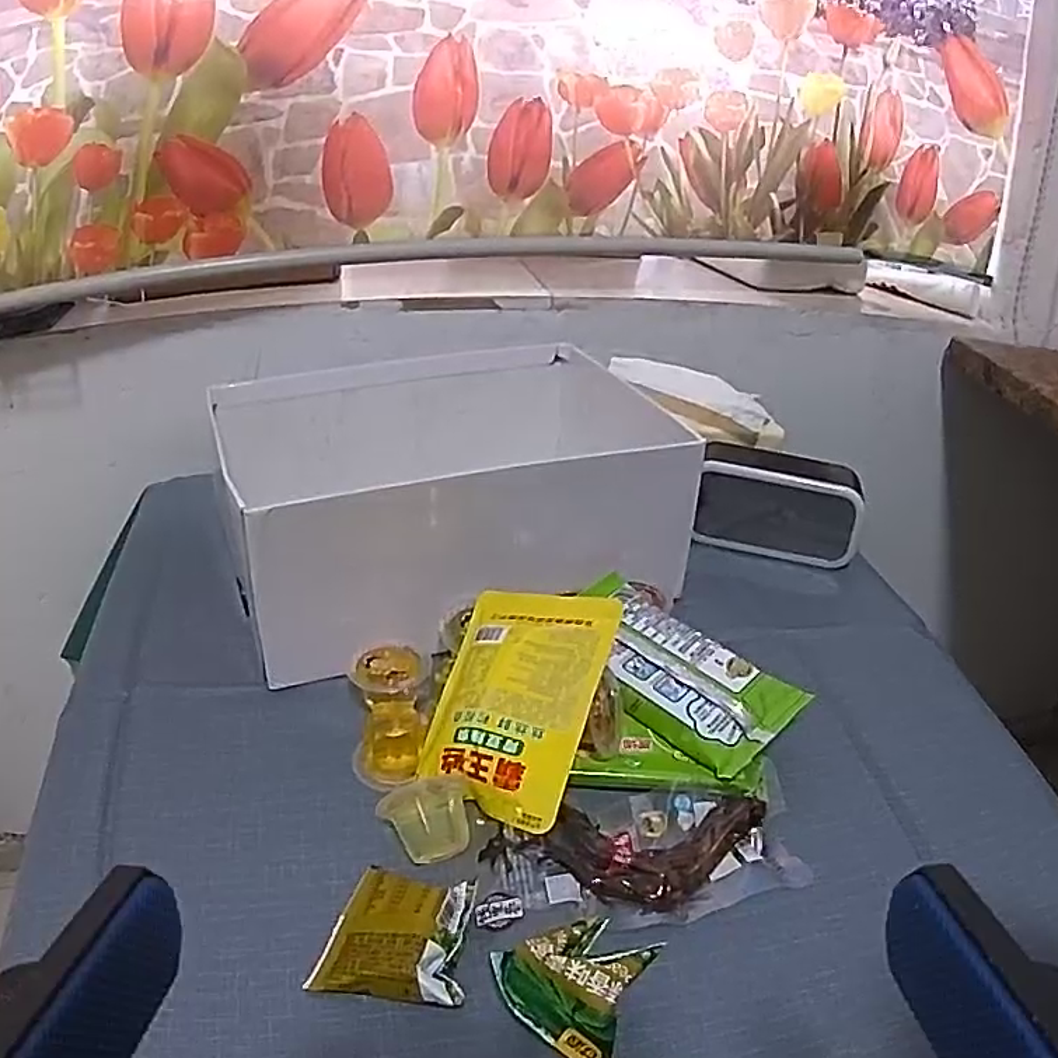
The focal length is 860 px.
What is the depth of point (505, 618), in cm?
46.3
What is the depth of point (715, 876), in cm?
39.0
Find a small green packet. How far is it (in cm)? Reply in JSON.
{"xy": [566, 990], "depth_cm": 31.4}
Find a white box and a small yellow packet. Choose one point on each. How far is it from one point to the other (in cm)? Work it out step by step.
White box: at (387, 491), depth ≈ 44.7 cm
Small yellow packet: at (527, 667), depth ≈ 43.6 cm
Offset across the image ≈ 11.8 cm
Depth offset = 44.7 − 43.6 = 1.1 cm
Total distance = √(offset across the image² + depth offset²) = √(11.8² + 1.1²) = 11.9 cm
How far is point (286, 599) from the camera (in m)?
0.459
